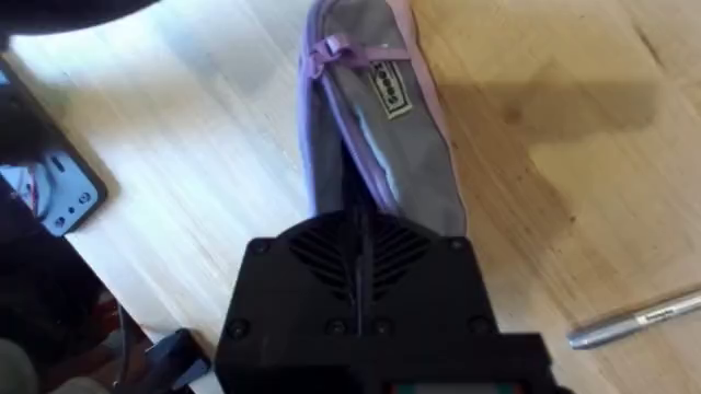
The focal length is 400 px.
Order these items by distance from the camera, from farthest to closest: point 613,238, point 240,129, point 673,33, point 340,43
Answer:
point 240,129, point 613,238, point 673,33, point 340,43

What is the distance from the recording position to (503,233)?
283 mm

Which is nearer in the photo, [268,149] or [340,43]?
[340,43]

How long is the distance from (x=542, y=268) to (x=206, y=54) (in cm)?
29.2

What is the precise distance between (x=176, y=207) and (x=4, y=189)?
0.164 metres

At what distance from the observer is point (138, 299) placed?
0.364m

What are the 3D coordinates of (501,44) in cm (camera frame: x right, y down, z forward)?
(9.5, -9.6, 26.0)

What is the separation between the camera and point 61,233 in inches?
13.89

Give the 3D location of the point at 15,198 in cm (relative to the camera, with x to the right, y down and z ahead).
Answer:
(-30.1, 0.7, 35.5)

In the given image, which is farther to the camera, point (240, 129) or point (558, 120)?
point (240, 129)

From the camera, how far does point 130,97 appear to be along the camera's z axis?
1.056 feet

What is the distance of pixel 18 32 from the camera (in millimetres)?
166

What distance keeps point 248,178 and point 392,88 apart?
0.148 metres

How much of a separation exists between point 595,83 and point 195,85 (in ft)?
0.921

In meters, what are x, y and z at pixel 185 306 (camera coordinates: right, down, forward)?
(-0.150, 0.103, 0.355)

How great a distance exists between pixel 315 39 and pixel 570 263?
0.224m

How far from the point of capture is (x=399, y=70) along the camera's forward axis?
8.98 inches

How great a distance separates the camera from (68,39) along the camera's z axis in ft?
1.059

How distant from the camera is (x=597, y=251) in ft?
0.895

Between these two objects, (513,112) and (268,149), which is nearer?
(513,112)

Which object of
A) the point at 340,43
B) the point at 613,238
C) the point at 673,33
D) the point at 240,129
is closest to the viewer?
the point at 340,43

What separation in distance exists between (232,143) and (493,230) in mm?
205

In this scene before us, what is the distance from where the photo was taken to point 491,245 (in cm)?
28.6
